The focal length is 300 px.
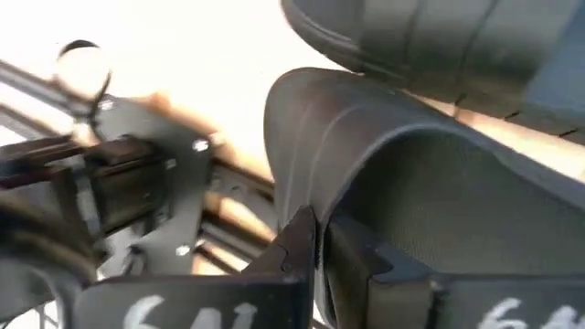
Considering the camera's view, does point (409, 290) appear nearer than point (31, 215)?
Yes

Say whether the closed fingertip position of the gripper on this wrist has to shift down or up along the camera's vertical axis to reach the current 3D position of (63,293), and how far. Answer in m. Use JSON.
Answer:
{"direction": "down", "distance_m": 0.048}

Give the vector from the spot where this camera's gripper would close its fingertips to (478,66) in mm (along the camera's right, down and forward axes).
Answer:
(79, -68, 33)

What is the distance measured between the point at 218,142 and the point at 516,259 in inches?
9.16

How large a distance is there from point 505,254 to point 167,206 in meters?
0.263

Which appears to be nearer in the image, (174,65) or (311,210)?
(311,210)

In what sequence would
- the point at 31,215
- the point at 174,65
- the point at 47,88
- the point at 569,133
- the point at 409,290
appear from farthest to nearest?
the point at 47,88 → the point at 174,65 → the point at 569,133 → the point at 31,215 → the point at 409,290

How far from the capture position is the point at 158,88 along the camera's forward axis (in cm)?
26.6

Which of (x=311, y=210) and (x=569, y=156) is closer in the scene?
(x=311, y=210)

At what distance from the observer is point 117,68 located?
0.907ft

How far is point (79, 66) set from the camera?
0.293 meters

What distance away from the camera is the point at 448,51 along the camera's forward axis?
0.471 ft

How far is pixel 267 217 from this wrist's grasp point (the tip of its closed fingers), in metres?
0.134

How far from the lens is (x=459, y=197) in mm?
190

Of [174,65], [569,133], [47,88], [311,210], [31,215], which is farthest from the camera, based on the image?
[47,88]

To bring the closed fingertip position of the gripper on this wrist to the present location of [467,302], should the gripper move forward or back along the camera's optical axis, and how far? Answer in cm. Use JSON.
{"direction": "back", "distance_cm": 7.4}

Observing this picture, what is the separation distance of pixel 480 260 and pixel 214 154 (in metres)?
0.217

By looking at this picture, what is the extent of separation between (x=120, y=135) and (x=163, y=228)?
3.58 inches

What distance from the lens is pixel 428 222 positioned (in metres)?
0.194

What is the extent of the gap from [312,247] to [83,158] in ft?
0.607

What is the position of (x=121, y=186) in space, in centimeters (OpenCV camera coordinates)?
(-12.5, 1.4, 21.1)

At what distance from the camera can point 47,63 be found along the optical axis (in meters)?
0.309

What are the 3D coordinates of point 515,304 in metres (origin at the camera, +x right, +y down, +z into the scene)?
(0.027, 0.017, 0.036)

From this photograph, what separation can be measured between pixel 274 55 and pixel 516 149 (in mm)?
172

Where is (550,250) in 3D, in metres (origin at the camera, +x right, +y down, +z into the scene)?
(0.161, 0.053, 0.184)

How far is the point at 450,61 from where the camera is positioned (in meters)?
0.147

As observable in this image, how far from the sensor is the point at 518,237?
0.615ft
